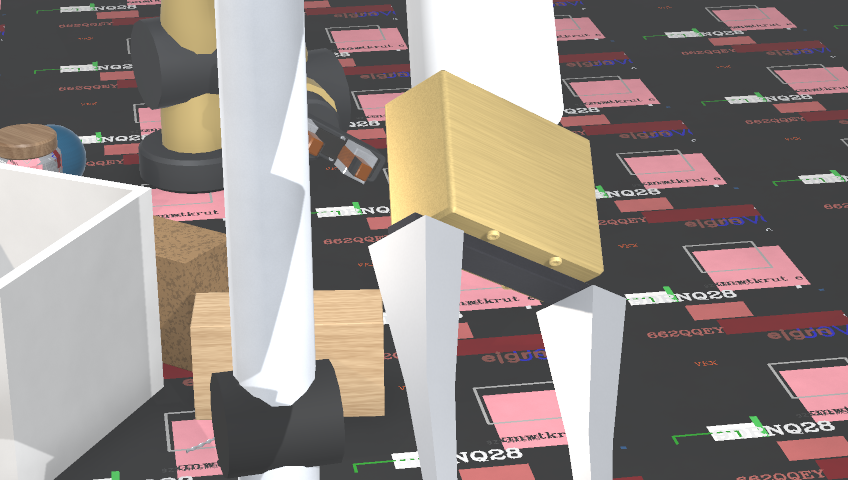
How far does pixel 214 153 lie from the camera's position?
1.957 metres

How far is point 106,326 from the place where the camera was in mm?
1481

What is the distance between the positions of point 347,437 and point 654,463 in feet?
0.758

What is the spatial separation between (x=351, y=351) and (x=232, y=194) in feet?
1.361

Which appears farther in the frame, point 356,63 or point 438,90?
point 356,63

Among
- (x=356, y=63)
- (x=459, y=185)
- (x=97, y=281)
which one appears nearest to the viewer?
(x=459, y=185)

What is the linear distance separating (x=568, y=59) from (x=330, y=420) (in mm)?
1239

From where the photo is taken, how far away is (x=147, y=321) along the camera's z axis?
1537 millimetres

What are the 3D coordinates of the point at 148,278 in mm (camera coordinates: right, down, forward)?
(-212, 30, 1528)

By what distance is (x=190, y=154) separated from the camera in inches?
76.96

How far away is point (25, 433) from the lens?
1.400 m

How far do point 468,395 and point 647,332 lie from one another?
0.189 meters

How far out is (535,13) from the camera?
30.68 inches

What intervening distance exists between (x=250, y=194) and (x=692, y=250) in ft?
2.609

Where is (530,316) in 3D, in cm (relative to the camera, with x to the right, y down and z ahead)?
(9.1, 6.5, 169.3)

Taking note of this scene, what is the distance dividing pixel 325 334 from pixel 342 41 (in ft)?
3.133

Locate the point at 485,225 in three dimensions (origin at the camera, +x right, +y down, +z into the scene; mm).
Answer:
(23, -5, 728)

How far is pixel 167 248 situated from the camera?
1.588 metres

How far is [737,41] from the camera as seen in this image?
7.862ft

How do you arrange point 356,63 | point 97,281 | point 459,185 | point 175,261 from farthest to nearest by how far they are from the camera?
point 356,63, point 175,261, point 97,281, point 459,185

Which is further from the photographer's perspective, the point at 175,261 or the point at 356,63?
the point at 356,63

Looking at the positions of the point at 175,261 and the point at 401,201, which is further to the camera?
the point at 175,261

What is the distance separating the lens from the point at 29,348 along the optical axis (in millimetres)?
1388
